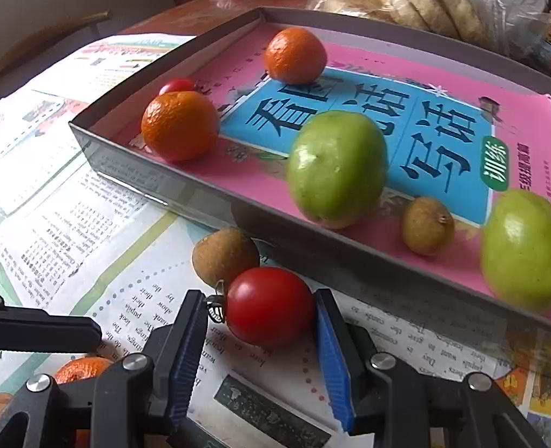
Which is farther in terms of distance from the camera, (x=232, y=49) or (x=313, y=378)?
(x=232, y=49)

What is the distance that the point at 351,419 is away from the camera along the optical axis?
0.219ft

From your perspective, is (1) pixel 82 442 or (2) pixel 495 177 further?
(2) pixel 495 177

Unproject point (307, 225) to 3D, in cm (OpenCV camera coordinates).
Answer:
(1.1, 0.1, 11.0)

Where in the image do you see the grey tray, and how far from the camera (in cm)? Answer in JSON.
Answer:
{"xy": [135, 171], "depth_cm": 15.3}

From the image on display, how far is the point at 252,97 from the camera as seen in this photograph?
0.220 metres

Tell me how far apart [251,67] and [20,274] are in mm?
226

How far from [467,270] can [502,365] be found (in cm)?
4.6

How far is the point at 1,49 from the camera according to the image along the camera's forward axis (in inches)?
24.37

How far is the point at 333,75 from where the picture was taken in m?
0.232

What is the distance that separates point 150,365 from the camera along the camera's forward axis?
77 mm

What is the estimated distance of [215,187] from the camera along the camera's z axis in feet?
0.405

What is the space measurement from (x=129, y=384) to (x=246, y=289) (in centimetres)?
5.0

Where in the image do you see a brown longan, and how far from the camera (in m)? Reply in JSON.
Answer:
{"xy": [225, 254], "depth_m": 0.122}

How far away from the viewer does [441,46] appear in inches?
8.81

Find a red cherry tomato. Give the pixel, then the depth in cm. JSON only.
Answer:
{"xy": [269, 305], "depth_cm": 10.5}

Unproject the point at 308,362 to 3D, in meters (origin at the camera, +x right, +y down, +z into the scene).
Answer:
(0.013, 0.053, 0.118)

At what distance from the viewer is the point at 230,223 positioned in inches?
5.50

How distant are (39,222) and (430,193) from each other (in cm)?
22.8
